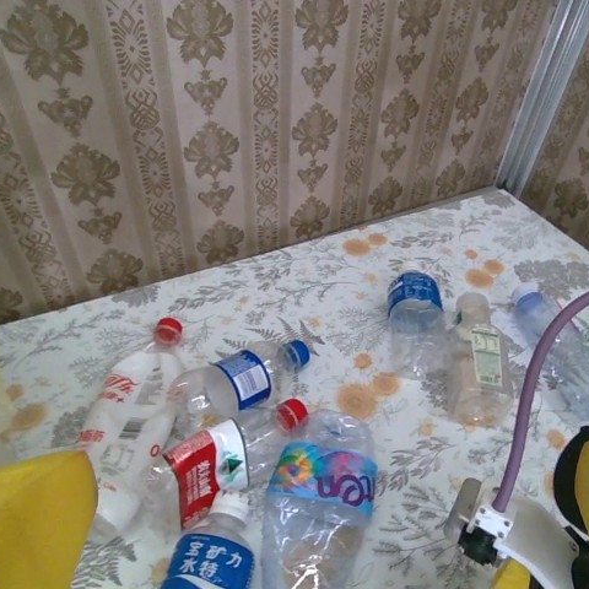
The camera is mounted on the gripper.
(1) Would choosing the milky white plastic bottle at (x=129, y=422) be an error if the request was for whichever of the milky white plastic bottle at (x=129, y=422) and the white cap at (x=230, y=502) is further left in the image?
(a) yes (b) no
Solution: b
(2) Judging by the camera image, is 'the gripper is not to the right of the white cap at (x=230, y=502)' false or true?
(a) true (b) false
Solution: b
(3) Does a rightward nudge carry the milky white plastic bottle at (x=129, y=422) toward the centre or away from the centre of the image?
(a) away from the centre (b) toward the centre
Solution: b
